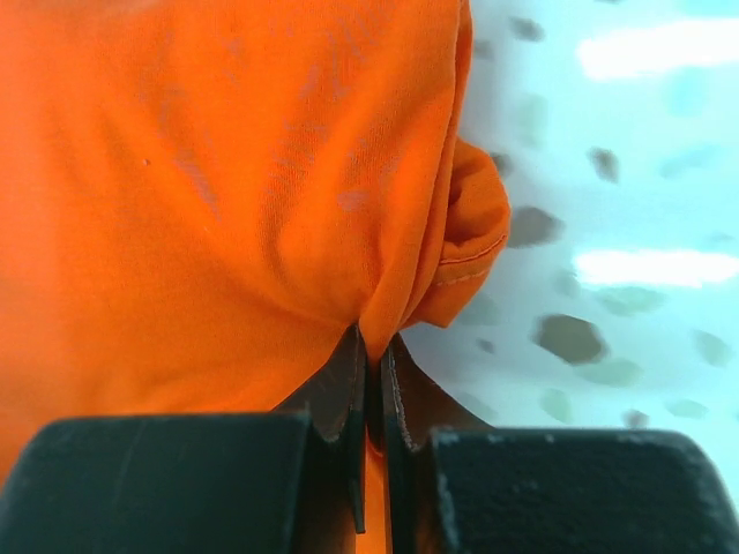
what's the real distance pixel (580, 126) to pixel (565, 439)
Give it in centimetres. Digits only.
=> 10.4
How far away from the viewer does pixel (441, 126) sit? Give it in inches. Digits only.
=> 4.3
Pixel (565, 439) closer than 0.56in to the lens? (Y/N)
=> N.
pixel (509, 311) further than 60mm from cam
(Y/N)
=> Y.
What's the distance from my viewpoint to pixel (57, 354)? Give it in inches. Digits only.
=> 6.6
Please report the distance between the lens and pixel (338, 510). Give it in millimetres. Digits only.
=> 57
